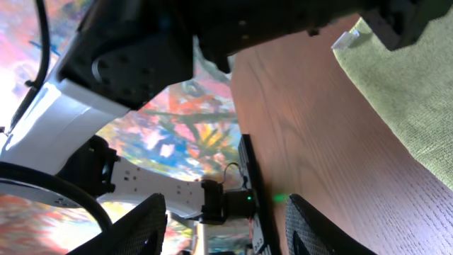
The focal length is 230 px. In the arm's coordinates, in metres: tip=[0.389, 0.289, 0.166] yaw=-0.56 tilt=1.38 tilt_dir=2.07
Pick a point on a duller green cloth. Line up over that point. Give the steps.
Duller green cloth: at (401, 78)
Spot straight below the gripper: right of the image
Offset right in the image ≈ -0.068 m
Offset up in the image ≈ 0.088 m
Image right, in the arm's axes = (cos(yaw), sin(yaw)) = (cos(-0.56), sin(-0.56)) = (0.847, -0.531)
Image up, in the arm's axes = (-sin(yaw), cos(yaw)) = (0.531, 0.847)
Move = offset right × image right + offset up × image up = -0.068 × (0.847, -0.531) + 0.088 × (0.531, 0.847) = (-0.011, 0.111) m
Goal = tip + move = (0.389, 0.289) + (-0.011, 0.111) = (0.378, 0.400) m
Distance to move = √((-0.011)² + 0.111²) = 0.112 m
Lined up before the move (within 0.02 m)? 0.112 ≥ 0.02, so no
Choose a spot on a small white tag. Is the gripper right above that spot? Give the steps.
Small white tag: at (348, 37)
Spot straight below the gripper: right of the image
Offset right in the image ≈ -0.125 m
Offset up in the image ≈ 0.152 m
Image right, in the arm's axes = (cos(yaw), sin(yaw)) = (cos(-0.56), sin(-0.56)) = (0.847, -0.531)
Image up, in the arm's axes = (-sin(yaw), cos(yaw)) = (0.531, 0.847)
Move = offset right × image right + offset up × image up = -0.125 × (0.847, -0.531) + 0.152 × (0.531, 0.847) = (-0.025, 0.195) m
Goal = tip + move = (0.389, 0.289) + (-0.025, 0.195) = (0.364, 0.484) m
Distance to move = √((-0.025)² + 0.195²) = 0.197 m
Lined up (within 0.02 m)? 0.197 ≥ 0.02, so no
